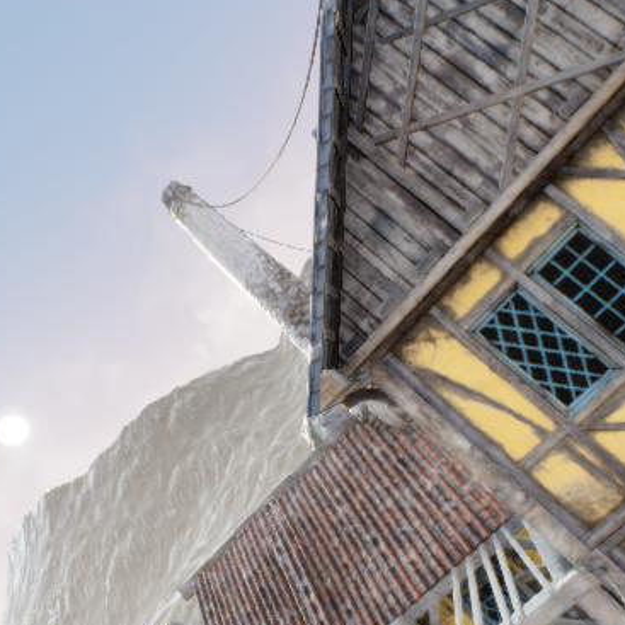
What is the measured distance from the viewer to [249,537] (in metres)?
11.3

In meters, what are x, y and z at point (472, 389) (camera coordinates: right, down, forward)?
(1.67, 0.84, 5.91)

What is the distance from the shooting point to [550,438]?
5.71 meters

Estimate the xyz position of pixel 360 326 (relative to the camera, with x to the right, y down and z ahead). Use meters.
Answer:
(0.49, 0.18, 5.97)

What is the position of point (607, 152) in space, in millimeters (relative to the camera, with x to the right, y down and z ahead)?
(2788, -1473, 5874)

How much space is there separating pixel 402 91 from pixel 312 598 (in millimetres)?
8240

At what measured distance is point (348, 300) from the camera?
6.02 meters

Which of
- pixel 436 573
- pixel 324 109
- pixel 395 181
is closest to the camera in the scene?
pixel 324 109

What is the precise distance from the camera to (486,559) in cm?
756

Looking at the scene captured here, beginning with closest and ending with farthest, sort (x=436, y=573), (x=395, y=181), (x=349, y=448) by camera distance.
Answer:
(x=395, y=181) < (x=436, y=573) < (x=349, y=448)

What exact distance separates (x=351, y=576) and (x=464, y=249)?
656cm

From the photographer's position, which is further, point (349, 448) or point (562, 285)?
point (349, 448)

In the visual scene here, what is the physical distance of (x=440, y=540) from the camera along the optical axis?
868 cm

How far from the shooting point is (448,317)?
6.04m

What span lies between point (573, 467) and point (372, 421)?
5.34m

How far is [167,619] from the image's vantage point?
50.2 metres

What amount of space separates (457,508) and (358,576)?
7.18 ft

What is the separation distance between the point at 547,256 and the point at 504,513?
4.30m

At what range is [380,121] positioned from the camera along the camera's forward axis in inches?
240

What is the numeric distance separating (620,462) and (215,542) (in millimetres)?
73100

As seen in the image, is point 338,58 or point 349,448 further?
point 349,448

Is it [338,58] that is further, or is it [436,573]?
[436,573]

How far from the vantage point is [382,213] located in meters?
6.02
